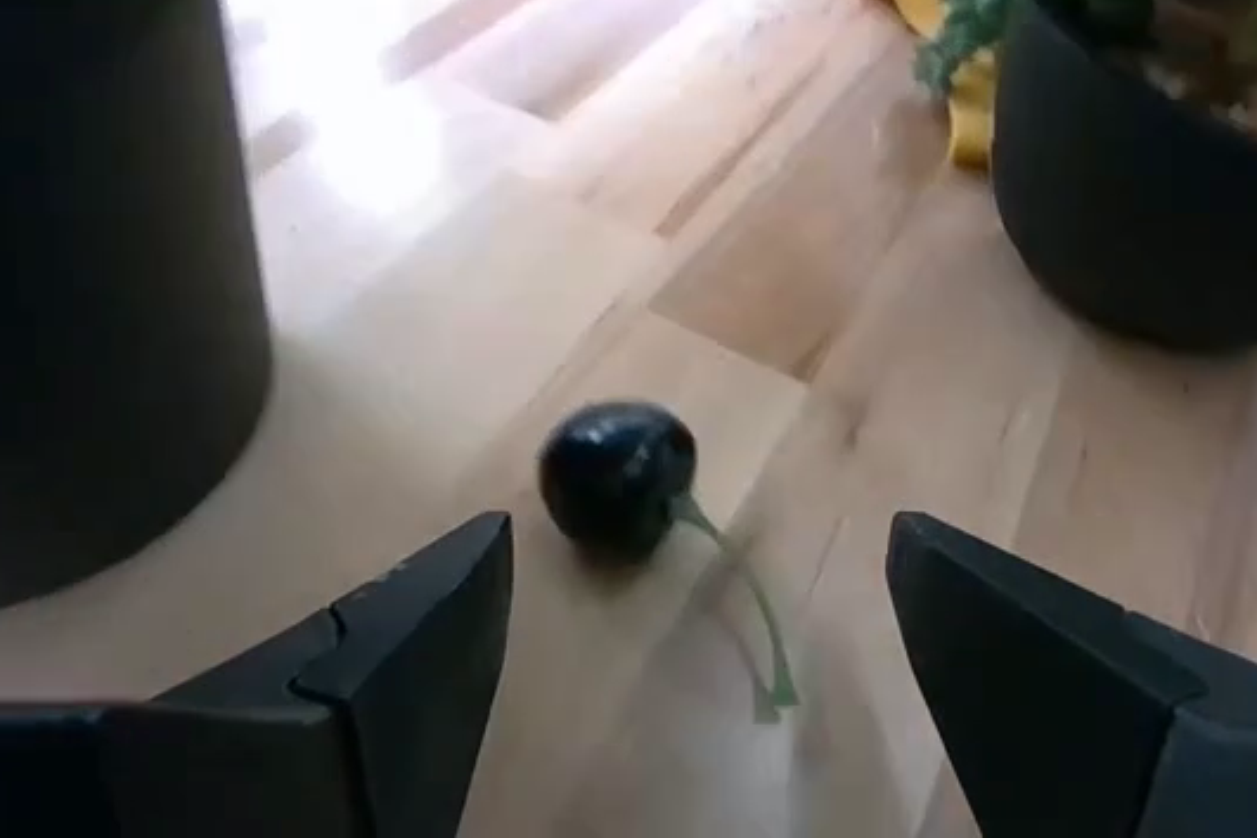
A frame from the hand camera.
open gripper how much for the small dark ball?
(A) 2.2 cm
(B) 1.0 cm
A

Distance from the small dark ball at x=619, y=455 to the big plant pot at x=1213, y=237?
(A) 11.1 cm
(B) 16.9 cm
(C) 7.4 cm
A

